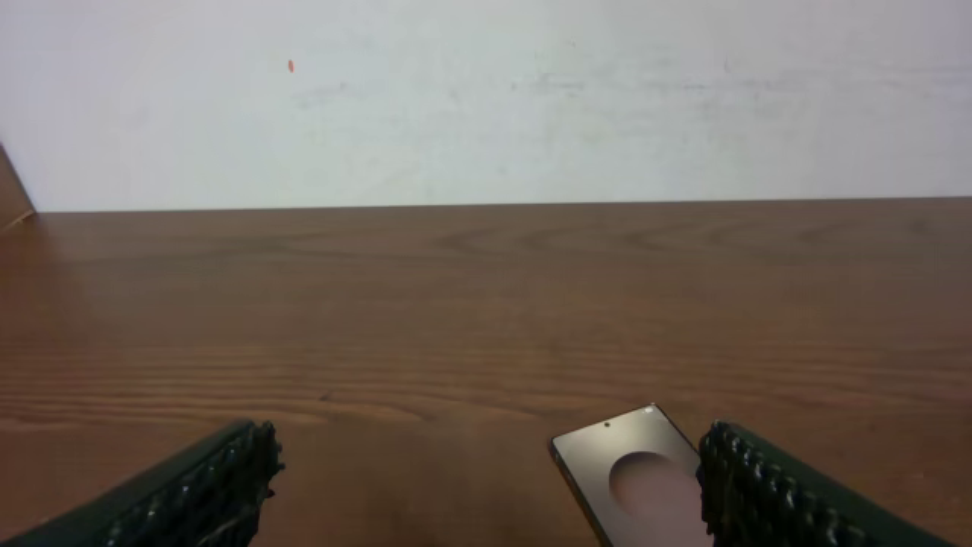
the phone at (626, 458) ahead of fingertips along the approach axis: 5.4 in.
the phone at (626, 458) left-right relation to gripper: Right.
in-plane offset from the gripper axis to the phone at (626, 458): Right 3.1 in, down 5.8 in.
